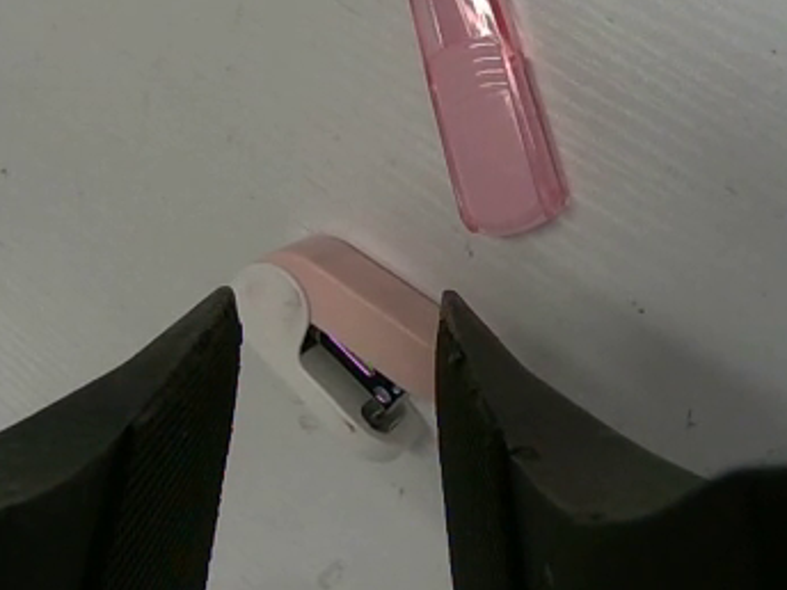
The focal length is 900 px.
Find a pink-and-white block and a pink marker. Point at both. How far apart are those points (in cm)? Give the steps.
Pink-and-white block: at (371, 314), depth ≈ 23.4 cm
Pink marker: at (483, 67), depth ≈ 21.9 cm
Offset across the image ≈ 6.8 cm
Depth offset = 23.4 - 21.9 = 1.5 cm
Total distance = √(offset across the image² + depth offset²) = √(6.8² + 1.5²) = 7.0 cm
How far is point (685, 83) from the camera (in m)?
0.21
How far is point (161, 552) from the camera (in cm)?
9.3
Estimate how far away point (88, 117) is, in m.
0.30
